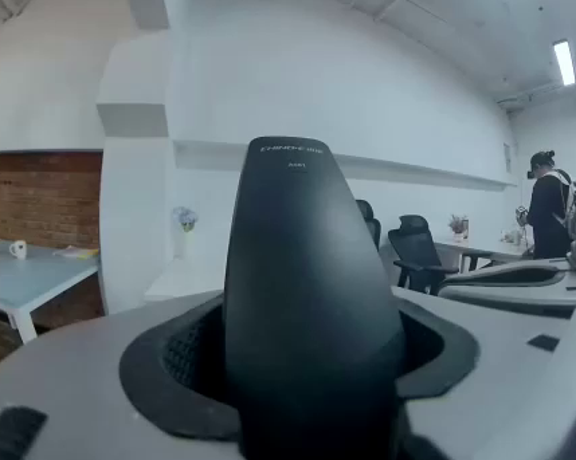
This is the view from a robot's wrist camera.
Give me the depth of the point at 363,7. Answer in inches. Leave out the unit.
46.5
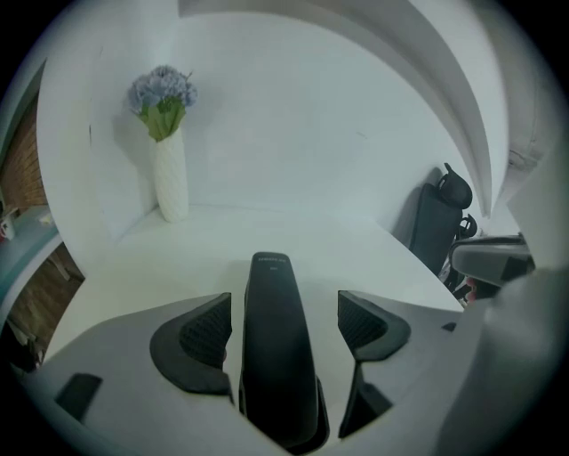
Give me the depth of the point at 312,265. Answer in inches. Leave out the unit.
10.1
